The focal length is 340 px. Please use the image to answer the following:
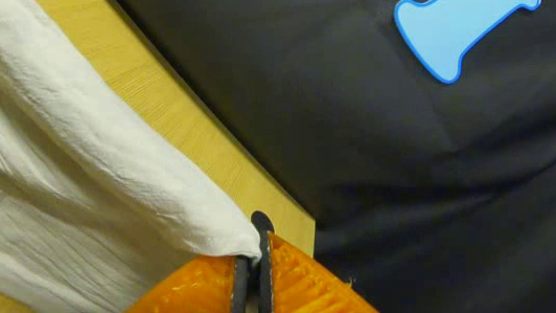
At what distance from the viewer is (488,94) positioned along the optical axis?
0.539 meters

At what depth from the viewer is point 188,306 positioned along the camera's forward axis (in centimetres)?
9.4

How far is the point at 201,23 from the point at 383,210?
1.905 ft

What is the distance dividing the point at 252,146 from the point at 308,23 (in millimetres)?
285

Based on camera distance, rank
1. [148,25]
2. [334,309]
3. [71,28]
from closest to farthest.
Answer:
1. [334,309]
2. [71,28]
3. [148,25]

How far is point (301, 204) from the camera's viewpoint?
736 millimetres

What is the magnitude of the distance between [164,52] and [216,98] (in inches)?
5.42

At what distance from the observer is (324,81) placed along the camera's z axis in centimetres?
54.3

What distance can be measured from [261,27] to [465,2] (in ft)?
1.173

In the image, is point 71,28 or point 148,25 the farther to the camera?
point 148,25

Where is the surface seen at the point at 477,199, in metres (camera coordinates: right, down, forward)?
(0.484, 0.141, 0.714)

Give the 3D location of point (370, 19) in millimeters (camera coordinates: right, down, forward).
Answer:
(156, -245, 488)

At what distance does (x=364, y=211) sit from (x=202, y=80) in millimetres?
474

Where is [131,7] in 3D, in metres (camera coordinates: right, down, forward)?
(-0.268, -0.298, 0.508)

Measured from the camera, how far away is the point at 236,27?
507 mm

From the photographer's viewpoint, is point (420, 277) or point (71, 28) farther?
point (420, 277)

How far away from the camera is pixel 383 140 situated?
60.2 centimetres

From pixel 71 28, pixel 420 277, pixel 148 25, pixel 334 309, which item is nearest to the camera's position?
pixel 334 309

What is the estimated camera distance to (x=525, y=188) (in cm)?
69.1

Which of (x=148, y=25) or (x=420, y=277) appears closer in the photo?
(x=148, y=25)

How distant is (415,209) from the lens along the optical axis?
0.717 m

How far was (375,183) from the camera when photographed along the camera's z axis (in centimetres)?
67.2

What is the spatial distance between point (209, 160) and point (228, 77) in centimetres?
17.0
